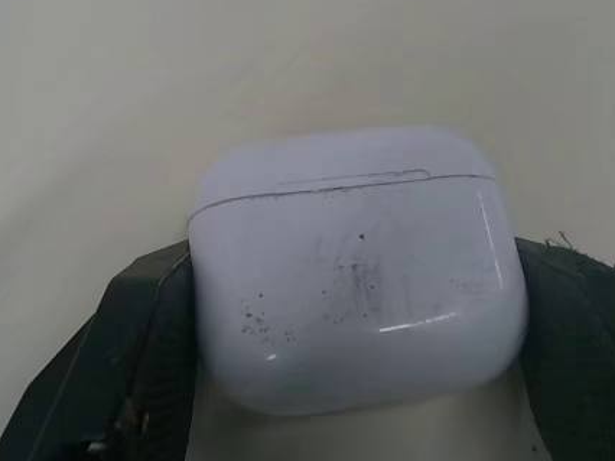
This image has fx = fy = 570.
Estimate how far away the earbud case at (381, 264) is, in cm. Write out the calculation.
Actual size ≈ 4.8 cm
Opposite edges: (197, 292), (514, 245)
Apparent size = sqrt((514 - 197)^2 + (292 - 245)^2) = 320 px
Distance from the camera = focal length * actual size / apparent size = 570 * 4.8 / 320 = 8.6 cm
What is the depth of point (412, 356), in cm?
7.7
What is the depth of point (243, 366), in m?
0.08
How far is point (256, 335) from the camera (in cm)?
7.7
